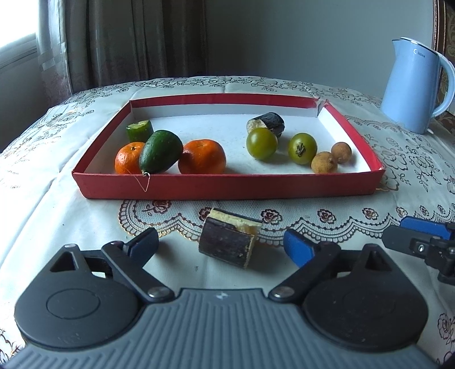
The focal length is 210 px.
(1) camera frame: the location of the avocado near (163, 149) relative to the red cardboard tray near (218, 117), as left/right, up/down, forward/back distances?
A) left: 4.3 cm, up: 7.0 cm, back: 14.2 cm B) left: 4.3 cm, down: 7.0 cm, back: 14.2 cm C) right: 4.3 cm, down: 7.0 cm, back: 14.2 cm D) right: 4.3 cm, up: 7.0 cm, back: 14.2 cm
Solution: B)
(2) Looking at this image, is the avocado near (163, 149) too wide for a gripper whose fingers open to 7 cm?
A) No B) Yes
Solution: A)
